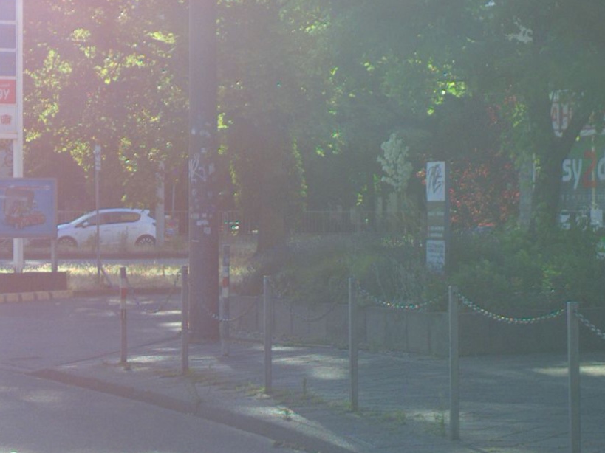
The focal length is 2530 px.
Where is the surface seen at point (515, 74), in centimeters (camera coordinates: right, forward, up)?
(241, 2870, 171)

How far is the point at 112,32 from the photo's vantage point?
5074 cm

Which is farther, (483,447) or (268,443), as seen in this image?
(268,443)

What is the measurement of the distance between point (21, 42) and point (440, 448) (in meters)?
31.2

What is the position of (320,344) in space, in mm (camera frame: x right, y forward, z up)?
(190, 26878, -1239)

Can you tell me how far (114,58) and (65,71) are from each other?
724 cm

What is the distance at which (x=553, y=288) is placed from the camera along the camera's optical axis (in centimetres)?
2549

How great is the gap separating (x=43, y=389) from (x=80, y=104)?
29.0 m

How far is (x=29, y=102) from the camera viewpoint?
151 ft

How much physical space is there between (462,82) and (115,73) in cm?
2731

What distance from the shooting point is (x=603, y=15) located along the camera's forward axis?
26313mm

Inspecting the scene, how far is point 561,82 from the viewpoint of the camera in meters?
28.0

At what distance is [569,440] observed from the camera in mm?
16160

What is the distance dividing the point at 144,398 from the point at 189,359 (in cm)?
376

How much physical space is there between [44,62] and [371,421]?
29.1m

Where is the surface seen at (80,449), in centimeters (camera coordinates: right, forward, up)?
(-147, 1669, -147)

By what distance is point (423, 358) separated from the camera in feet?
81.9

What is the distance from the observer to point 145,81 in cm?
5160

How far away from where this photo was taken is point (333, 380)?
2205 cm
